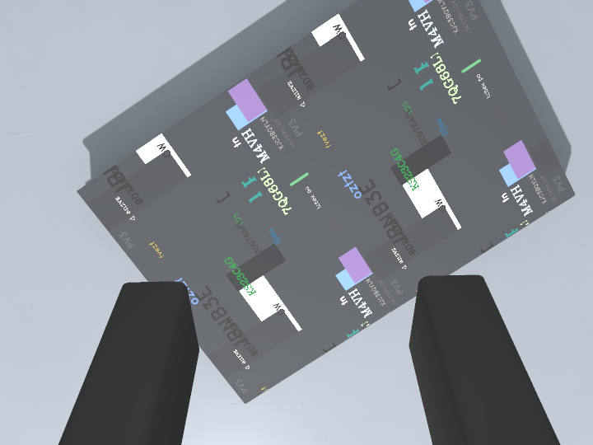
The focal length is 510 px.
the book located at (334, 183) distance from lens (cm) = 22.2
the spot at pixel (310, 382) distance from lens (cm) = 25.7
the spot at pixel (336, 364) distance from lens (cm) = 25.6
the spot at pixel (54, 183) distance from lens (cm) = 22.3
